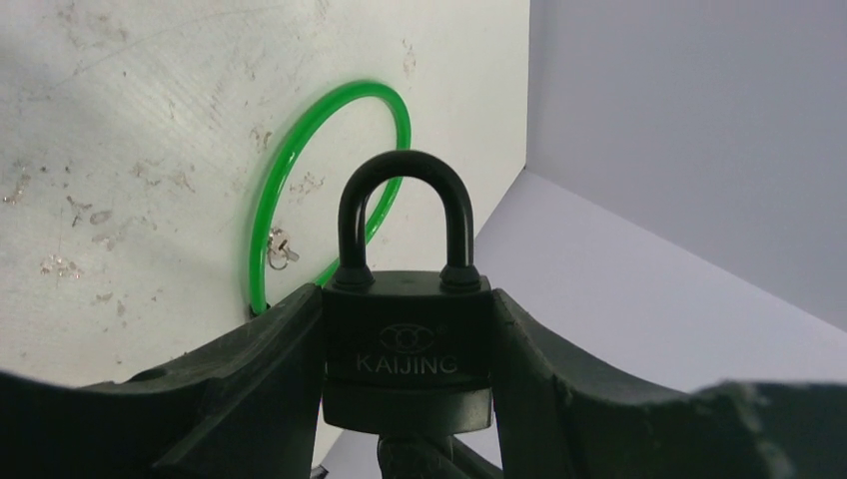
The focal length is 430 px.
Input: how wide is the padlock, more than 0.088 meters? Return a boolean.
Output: false
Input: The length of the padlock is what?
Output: It comes to about 0.088 meters.
